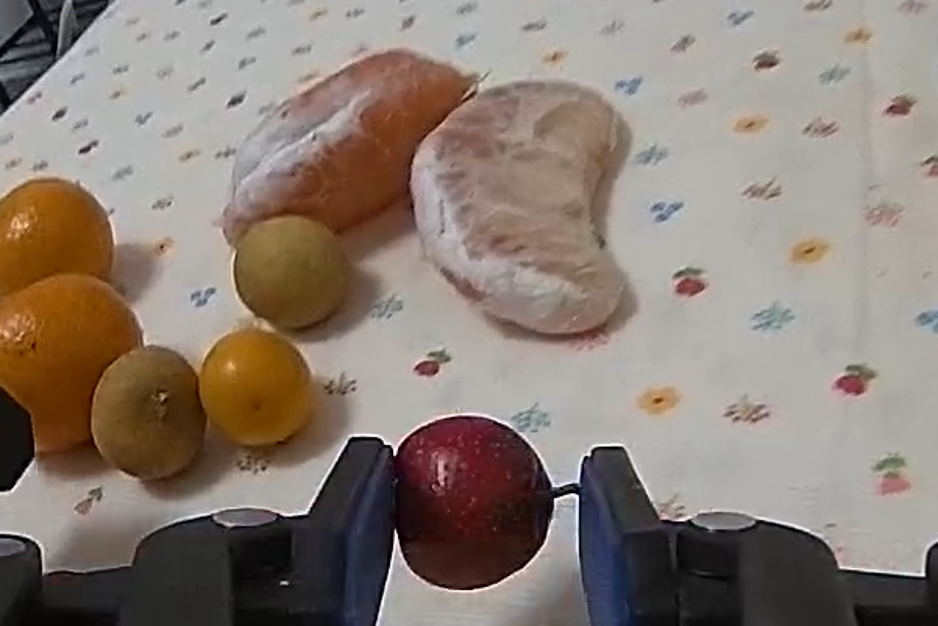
Input: In the real world, how wide is the small orange fruit @ (256, 387)?
Output: ~0.023 m.
Input: What's the spatial distance between the small orange fruit @ (256, 387) and the brown round fruit @ (144, 416)?
Output: ~0.025 m.
Input: What distance separates the small orange fruit @ (256, 387) from the camera?
Output: ~0.232 m.
Input: Tell me: the brown round fruit @ (144, 416) or the red fruit @ (473, 500), which is nearer the camera?
Output: The red fruit.
